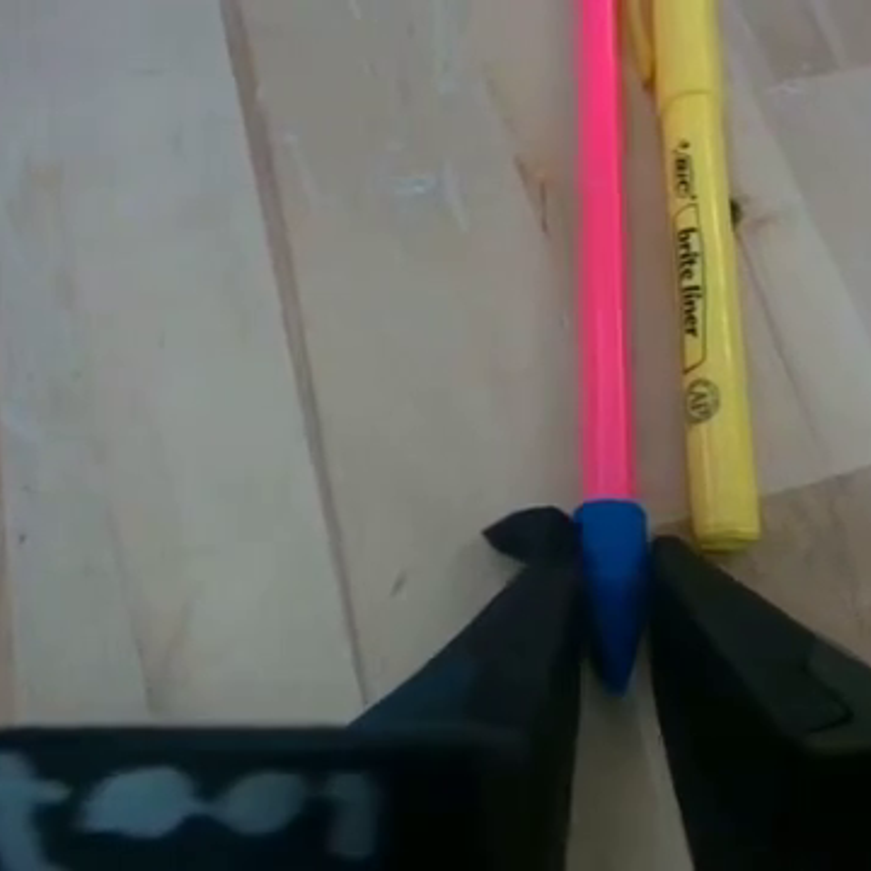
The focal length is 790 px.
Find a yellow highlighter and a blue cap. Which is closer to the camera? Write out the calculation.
Yellow highlighter: pixel (681, 49), depth ≈ 13.7 cm
Blue cap: pixel (610, 518), depth ≈ 10.3 cm
Comparison: 10.3 < 13.7
Closer to the camera: blue cap
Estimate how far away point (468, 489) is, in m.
0.12
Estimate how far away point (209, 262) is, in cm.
12.7
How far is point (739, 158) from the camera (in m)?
0.14
